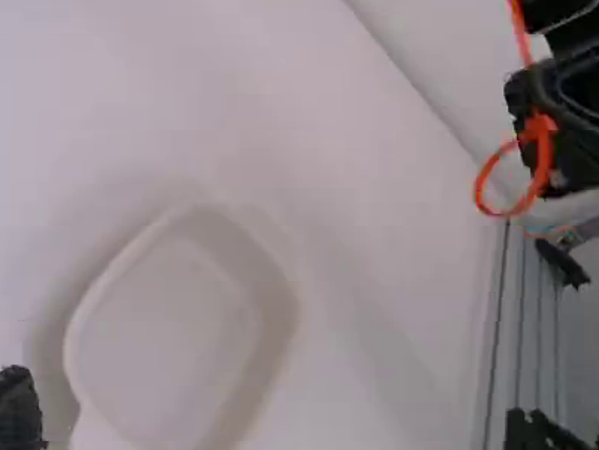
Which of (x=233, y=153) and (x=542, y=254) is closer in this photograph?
(x=233, y=153)

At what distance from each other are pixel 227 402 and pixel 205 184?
188 millimetres

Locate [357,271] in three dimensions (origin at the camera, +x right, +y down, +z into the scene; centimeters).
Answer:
(6.2, 4.8, 61.9)

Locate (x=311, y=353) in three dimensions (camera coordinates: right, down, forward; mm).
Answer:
(11, 111, 518)

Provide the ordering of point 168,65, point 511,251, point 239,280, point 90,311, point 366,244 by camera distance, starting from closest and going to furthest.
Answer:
point 90,311, point 239,280, point 168,65, point 366,244, point 511,251

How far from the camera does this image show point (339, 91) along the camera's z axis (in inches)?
30.12

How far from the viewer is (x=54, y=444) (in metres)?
0.345

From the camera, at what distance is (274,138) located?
24.34 inches

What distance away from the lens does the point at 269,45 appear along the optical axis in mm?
696

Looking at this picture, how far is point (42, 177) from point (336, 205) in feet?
1.055

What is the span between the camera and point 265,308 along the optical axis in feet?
1.576

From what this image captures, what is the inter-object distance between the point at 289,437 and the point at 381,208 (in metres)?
0.326

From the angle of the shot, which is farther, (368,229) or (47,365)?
(368,229)

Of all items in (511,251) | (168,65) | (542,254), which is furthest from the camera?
(542,254)

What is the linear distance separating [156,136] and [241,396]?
0.227 metres

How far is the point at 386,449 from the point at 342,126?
382 mm

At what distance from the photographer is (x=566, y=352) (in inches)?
31.74

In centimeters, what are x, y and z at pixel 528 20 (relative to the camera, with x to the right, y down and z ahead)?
(12.2, -10.9, 29.9)

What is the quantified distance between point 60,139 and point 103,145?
0.035 meters

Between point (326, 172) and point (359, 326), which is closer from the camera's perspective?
point (359, 326)

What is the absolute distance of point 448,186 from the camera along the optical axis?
0.873m

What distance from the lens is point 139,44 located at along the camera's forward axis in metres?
0.539

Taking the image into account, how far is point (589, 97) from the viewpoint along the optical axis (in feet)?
0.852
